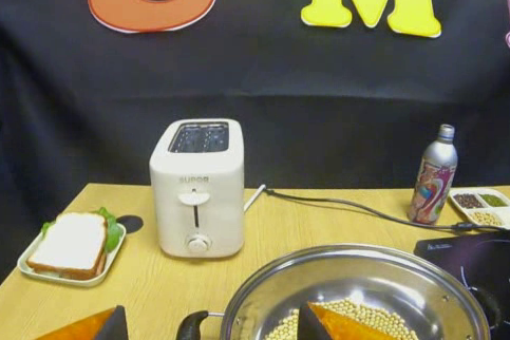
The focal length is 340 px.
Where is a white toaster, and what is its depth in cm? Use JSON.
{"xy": [197, 152], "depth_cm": 43.9}
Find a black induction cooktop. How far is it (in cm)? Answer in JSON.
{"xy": [503, 252], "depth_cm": 36.5}
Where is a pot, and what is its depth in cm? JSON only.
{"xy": [376, 277], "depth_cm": 34.1}
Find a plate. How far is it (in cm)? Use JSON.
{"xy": [42, 277], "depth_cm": 37.8}
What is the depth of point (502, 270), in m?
0.334
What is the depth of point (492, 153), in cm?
73.9
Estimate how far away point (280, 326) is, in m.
0.322
